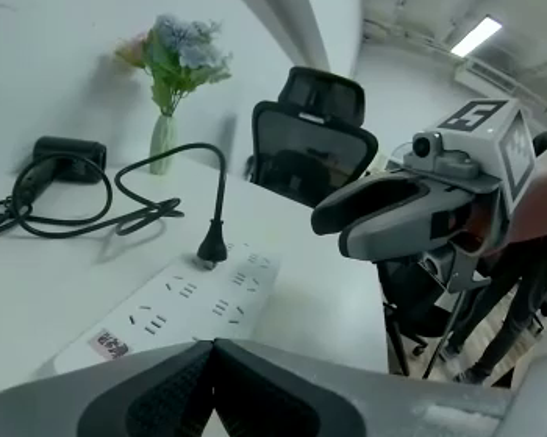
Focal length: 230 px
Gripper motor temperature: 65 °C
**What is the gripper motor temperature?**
The gripper motor temperature is 65 °C.

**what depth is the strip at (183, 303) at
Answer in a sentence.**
The photo places the strip at (183, 303) at a depth of 16.2 centimeters.

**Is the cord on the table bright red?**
No, the cord is black.

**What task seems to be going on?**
Plugging in or unplugging a hair dryer

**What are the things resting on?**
They are on a smooth white table.

